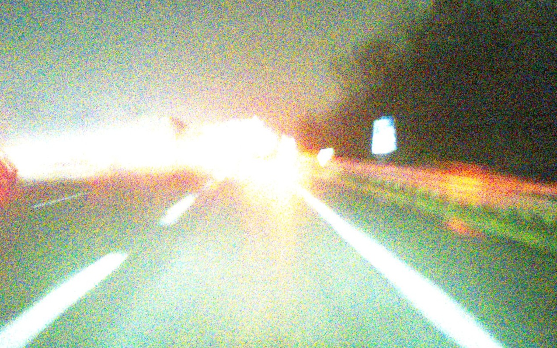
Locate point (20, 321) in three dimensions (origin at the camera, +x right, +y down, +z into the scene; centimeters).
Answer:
(-228, 124, 626)

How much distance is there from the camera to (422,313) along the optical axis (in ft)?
22.7

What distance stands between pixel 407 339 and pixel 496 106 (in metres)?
23.2

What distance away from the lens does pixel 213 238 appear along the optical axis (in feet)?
41.0

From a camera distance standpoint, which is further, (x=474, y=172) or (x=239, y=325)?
(x=474, y=172)

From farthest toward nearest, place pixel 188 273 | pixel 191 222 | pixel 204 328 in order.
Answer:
pixel 191 222 → pixel 188 273 → pixel 204 328

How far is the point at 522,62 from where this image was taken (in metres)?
26.7

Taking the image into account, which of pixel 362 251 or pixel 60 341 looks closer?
pixel 60 341

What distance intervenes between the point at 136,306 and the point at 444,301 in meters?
3.15

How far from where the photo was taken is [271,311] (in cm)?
697

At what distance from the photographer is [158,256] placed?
10.2 metres

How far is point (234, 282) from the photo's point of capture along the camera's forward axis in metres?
8.25

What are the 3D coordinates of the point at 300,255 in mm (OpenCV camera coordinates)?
(325, 1143, 10379)

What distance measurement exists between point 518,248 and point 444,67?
26.6m

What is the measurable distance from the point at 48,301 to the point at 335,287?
10.4 feet

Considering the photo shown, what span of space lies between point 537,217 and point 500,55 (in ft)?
47.0

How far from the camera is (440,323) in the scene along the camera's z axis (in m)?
6.53

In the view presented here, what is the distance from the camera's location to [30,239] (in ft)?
39.2

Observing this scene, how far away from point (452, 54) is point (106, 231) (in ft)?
90.8

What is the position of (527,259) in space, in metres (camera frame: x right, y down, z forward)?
(3.65, 1.19, 10.42)

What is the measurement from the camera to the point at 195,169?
56.1 m

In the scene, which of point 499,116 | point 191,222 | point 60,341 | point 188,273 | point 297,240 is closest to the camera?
point 60,341
